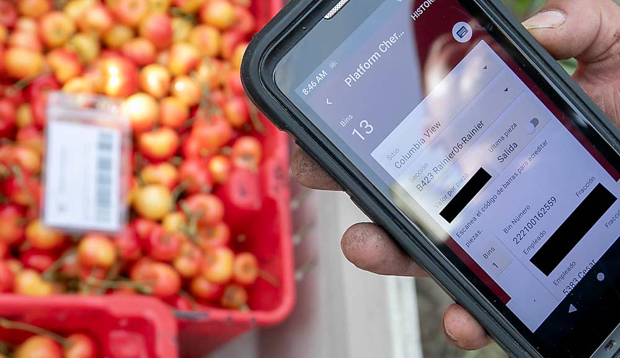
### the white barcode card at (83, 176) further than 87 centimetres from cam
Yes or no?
no

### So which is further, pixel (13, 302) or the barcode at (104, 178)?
barcode at (104, 178)

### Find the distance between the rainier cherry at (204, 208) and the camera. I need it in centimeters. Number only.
57

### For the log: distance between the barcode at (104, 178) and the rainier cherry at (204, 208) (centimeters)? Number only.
6

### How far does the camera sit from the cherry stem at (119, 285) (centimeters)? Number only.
55

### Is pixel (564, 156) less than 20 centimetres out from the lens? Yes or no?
no

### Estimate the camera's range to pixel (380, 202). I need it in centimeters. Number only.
40

